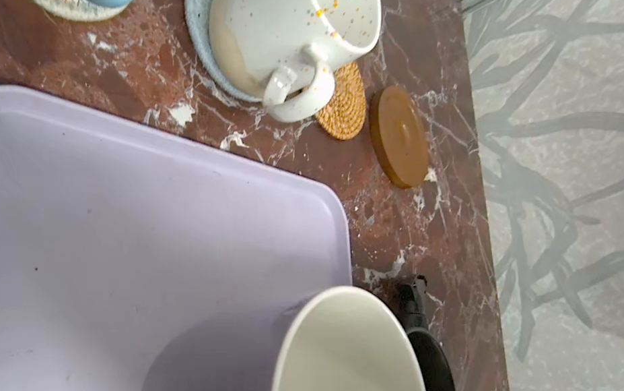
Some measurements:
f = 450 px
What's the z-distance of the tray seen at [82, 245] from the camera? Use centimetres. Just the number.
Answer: 23.1
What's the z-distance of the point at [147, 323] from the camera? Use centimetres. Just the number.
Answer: 25.1
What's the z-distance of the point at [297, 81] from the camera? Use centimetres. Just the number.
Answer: 30.6
